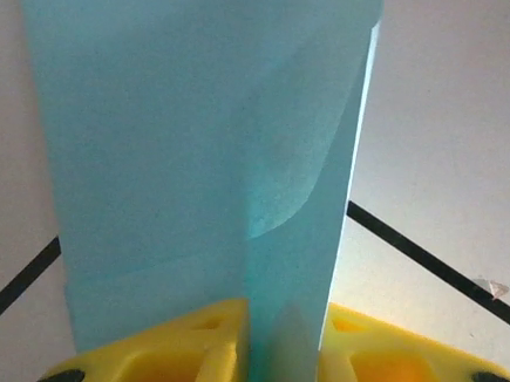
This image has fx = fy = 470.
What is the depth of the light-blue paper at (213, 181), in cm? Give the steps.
Actual span ~ 7.4 cm
Edges: (54, 191), (350, 173)
Apparent span = sqrt((350 - 54)**2 + (191 - 173)**2) = 297 px
Distance from the camera = focal length * actual span / apparent span = 470 * 7.4 / 297 = 11.7 cm
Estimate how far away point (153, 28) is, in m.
0.134
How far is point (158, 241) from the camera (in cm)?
10.6
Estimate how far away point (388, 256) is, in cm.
10.9
